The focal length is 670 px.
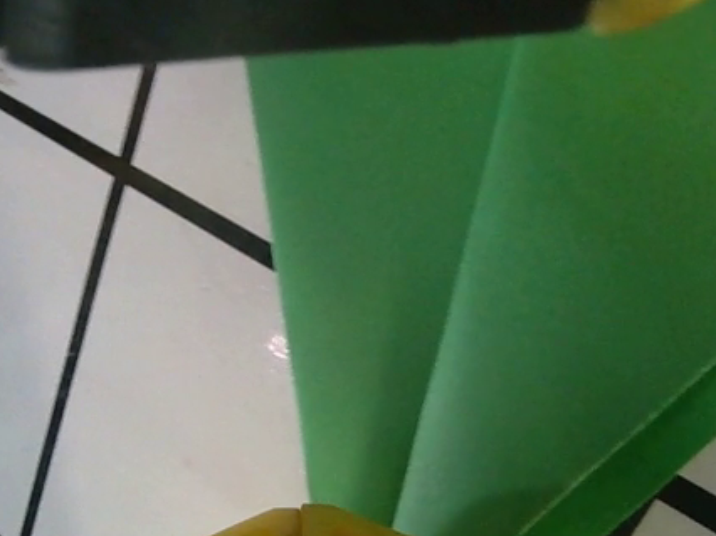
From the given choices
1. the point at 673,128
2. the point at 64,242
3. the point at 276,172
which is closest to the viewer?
the point at 673,128

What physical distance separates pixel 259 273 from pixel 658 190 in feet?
0.195

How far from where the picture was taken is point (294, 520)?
8.4 cm

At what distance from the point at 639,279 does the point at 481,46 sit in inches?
1.39

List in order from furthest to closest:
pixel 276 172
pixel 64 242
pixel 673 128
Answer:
1. pixel 64 242
2. pixel 276 172
3. pixel 673 128

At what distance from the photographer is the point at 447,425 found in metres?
0.091

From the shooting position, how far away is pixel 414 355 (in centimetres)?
9.5

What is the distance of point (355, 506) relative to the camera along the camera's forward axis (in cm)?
10.1

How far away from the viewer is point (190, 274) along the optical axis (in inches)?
4.59

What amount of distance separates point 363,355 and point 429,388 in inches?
0.46

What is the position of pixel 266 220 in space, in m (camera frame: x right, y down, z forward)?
(-0.015, -0.008, 0.108)

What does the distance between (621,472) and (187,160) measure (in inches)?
3.25

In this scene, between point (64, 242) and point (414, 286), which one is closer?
point (414, 286)

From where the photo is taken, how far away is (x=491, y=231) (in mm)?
89

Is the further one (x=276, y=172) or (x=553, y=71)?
(x=276, y=172)

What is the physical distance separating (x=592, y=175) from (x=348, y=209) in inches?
1.34

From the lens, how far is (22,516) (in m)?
0.146

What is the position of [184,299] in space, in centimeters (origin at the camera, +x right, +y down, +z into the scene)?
(-3.2, 0.6, 11.8)

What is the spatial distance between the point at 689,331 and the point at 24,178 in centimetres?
12.8

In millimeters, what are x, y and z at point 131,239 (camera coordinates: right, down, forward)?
(-43, -5, 123)

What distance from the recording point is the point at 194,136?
11.4cm

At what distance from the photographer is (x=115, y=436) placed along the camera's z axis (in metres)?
0.129

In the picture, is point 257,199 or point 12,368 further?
point 12,368
